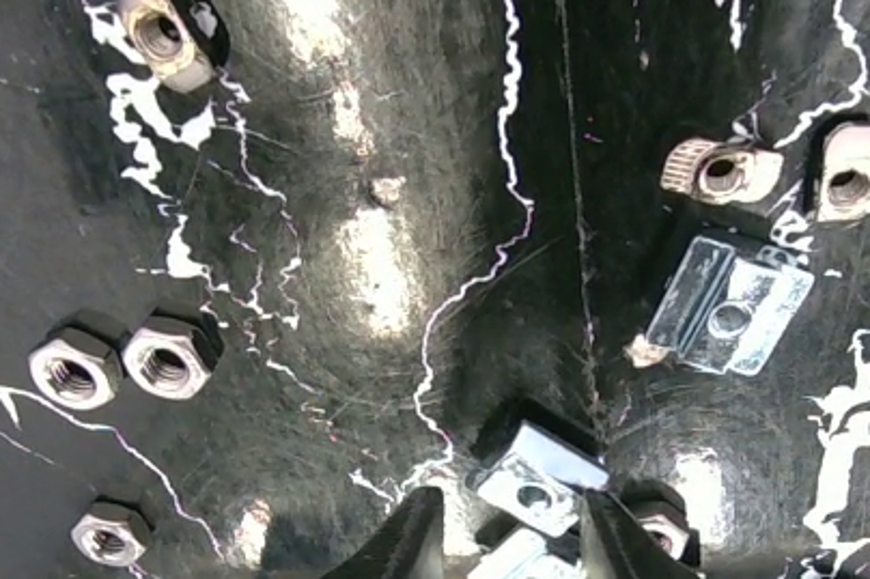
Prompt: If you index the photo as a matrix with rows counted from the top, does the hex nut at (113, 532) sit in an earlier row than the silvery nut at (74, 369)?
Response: No.

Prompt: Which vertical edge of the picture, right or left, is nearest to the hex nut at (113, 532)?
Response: Left.

